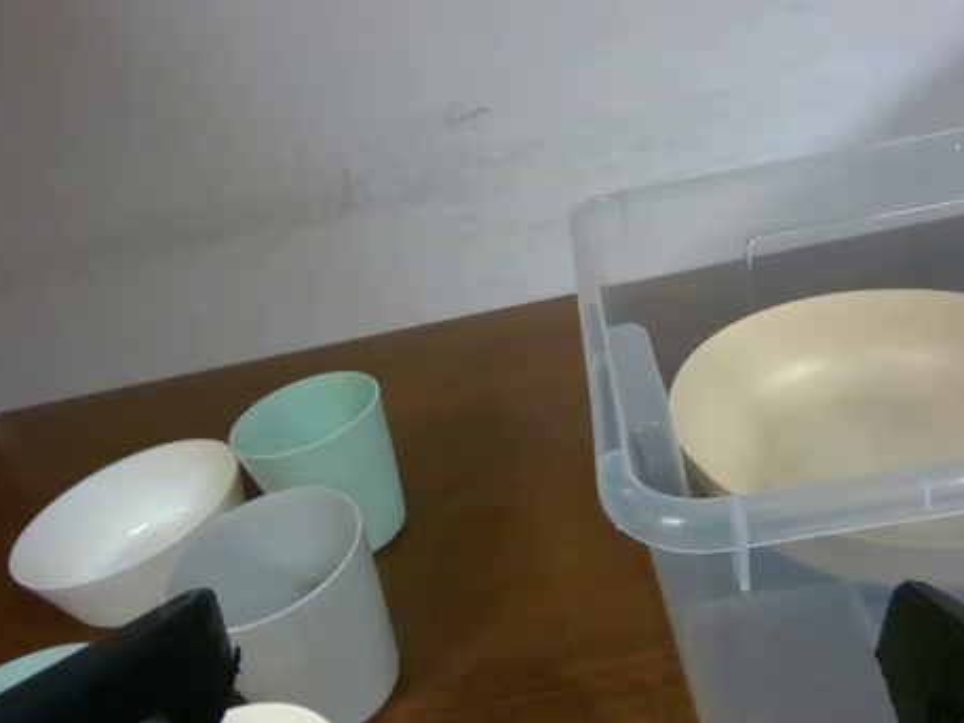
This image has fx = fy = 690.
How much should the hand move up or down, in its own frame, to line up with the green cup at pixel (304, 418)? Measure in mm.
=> The up/down offset of the green cup at pixel (304, 418) from the tool axis, in the gripper's own frame, is 111 mm down.
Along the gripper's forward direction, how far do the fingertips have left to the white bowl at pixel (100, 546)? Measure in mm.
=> I'd say 242 mm.
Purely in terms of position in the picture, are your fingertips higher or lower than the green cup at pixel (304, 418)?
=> The fingertips are lower in the picture.
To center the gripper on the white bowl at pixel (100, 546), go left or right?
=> My answer: left.
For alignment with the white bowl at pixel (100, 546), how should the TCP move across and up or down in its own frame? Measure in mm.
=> Shift 272 mm to the left and 190 mm down.
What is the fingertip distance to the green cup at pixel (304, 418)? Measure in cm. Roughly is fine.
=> 31 cm in a straight line.
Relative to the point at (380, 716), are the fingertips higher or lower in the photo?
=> The fingertips are higher in the photo.
